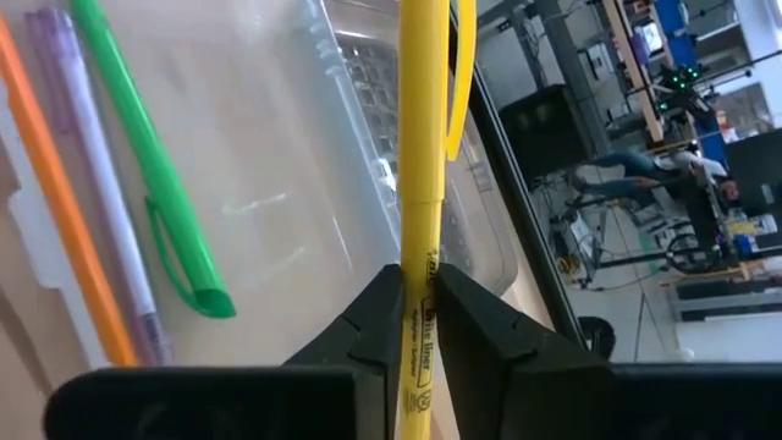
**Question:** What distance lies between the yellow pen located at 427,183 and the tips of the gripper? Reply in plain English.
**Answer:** Straight-line range from the fingertips to the yellow pen located at 427,183: 32 mm.

